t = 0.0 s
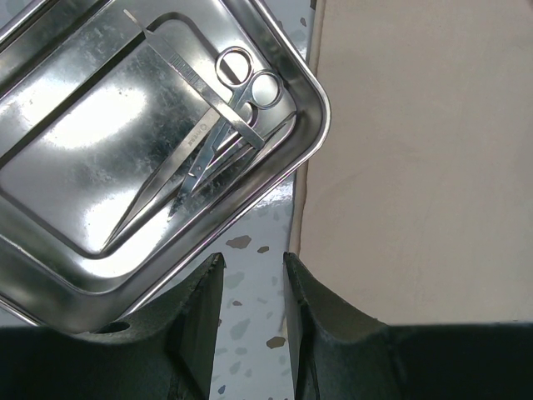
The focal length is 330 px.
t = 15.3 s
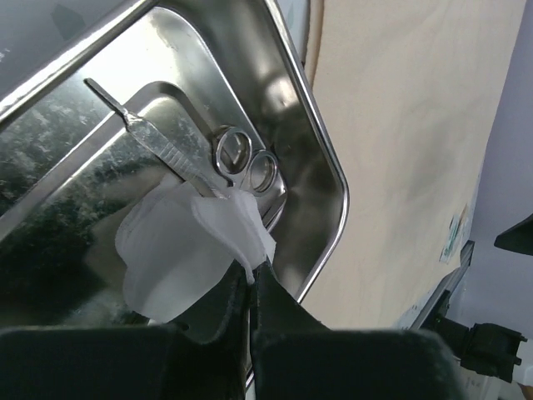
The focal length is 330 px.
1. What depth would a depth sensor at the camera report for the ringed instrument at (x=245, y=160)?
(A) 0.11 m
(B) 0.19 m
(B)
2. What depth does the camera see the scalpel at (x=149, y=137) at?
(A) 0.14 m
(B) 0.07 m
(A)
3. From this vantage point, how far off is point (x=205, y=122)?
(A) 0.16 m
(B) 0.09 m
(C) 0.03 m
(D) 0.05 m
(A)
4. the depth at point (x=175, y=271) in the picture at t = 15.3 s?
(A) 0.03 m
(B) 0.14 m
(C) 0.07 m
(B)
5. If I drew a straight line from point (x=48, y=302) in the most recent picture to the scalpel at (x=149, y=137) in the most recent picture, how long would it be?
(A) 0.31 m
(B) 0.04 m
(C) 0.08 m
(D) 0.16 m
(C)
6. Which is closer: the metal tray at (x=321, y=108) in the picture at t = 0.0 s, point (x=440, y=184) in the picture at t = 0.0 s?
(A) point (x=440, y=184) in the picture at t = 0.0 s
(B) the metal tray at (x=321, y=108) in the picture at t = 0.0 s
(B)
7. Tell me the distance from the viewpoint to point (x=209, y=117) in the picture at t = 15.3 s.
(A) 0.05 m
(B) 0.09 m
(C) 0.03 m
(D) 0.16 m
(D)
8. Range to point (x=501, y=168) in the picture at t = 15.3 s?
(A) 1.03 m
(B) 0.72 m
(B)
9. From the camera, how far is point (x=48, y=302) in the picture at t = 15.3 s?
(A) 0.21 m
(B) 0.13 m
(B)
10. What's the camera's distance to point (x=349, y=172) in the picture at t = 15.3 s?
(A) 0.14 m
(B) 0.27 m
(B)
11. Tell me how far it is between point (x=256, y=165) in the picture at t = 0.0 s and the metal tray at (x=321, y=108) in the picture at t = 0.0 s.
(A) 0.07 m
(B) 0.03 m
(A)
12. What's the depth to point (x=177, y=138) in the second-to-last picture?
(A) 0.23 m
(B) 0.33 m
(A)
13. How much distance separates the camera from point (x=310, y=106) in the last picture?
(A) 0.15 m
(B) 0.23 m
(A)
